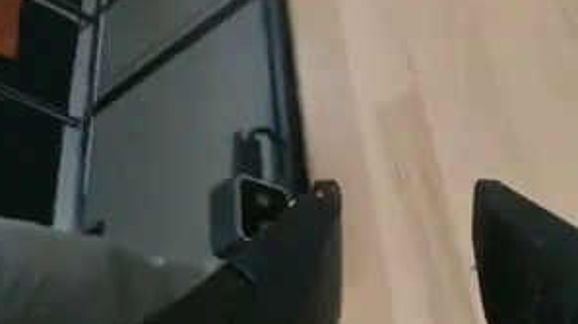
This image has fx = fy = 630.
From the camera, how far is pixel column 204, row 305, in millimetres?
Its depth is about 67 millimetres.
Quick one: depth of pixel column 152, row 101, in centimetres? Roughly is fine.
Roughly 228 centimetres from the viewpoint.
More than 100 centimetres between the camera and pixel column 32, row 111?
yes
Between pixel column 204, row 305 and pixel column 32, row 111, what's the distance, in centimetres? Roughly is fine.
I'd say 266 centimetres.
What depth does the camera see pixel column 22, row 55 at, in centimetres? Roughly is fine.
Around 260 centimetres.
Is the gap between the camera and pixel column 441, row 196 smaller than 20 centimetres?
no
